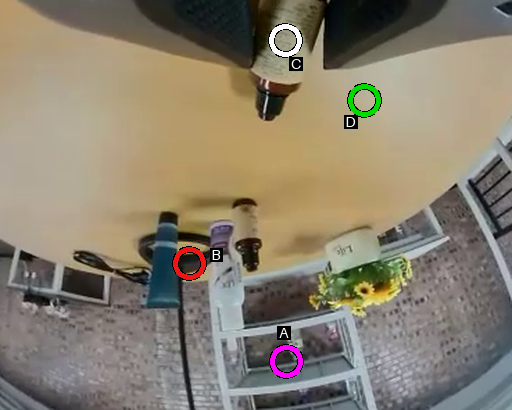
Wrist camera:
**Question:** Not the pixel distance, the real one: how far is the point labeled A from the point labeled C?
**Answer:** ~240.0cm

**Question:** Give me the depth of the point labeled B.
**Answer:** ~44.1cm

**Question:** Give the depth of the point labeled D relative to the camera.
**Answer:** ~14.3cm

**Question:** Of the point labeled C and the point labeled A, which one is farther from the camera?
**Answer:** The point labeled A

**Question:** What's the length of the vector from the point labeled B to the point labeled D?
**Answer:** ~43.0cm

